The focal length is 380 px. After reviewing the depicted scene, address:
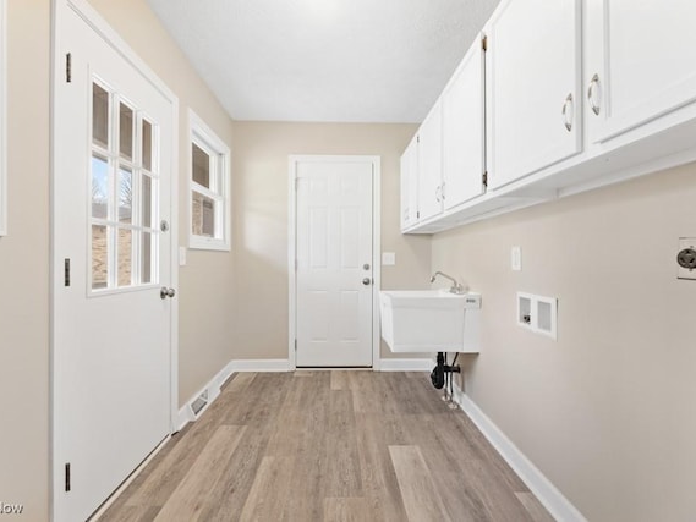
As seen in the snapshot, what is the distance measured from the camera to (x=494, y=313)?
2217 millimetres

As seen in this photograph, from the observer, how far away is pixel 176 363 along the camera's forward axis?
7.53ft

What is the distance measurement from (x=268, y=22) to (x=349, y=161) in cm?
166

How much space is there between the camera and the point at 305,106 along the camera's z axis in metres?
3.27

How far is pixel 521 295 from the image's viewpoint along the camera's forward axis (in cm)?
188

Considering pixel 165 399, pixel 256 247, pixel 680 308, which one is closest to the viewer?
pixel 680 308

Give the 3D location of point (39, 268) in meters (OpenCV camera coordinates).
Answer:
(-1.03, 0.02, 1.27)

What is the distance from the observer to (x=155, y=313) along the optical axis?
205 cm

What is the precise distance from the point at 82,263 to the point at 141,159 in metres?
0.70

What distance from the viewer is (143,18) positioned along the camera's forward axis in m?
1.94

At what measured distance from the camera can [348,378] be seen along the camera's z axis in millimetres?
3389

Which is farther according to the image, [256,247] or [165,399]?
[256,247]

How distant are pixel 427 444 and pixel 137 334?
5.42 ft

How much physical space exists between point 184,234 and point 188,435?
1239 millimetres

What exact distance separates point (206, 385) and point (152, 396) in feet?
2.68

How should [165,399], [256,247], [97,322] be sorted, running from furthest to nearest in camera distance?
[256,247] → [165,399] → [97,322]

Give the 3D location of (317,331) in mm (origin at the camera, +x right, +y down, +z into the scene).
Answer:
(-297, 686, 3682)

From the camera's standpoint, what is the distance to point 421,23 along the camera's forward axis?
83.4 inches

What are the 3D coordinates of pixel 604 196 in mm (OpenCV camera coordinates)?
(878, -222, 1306)

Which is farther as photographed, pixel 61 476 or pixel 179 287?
pixel 179 287

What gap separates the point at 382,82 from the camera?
281cm

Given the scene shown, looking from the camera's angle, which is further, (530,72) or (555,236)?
(555,236)

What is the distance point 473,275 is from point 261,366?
7.15 feet
